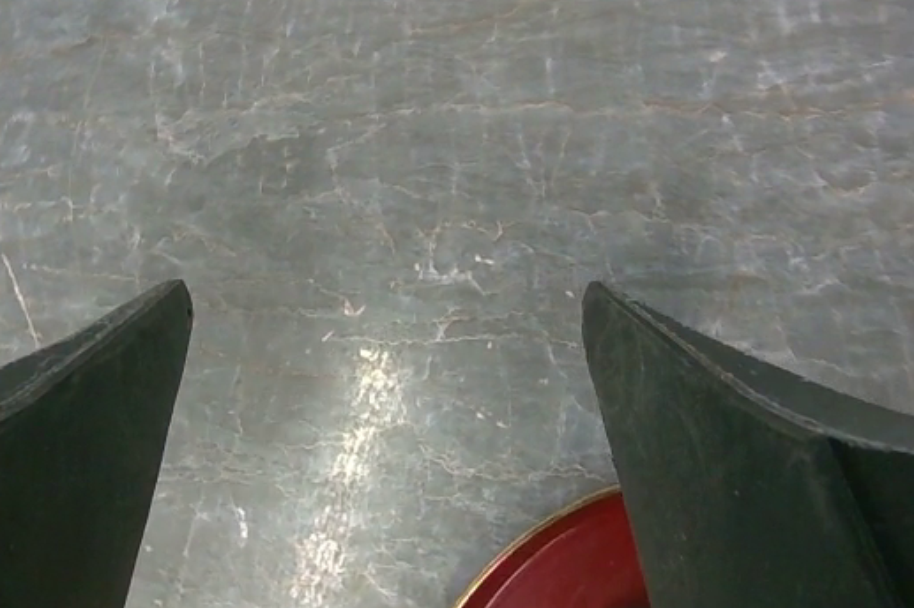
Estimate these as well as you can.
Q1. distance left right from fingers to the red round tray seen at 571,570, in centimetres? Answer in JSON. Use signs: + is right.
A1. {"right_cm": 8}

